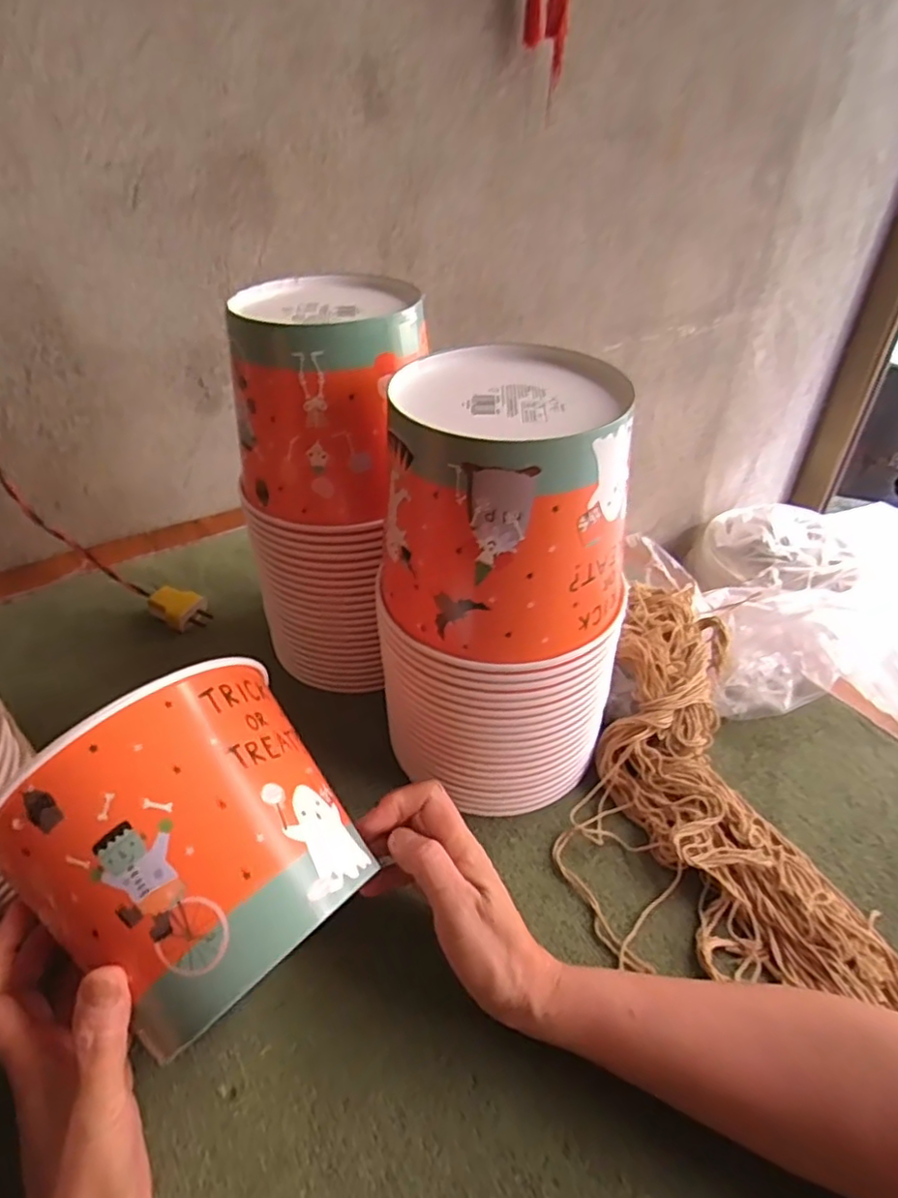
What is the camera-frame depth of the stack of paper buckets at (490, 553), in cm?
42.2
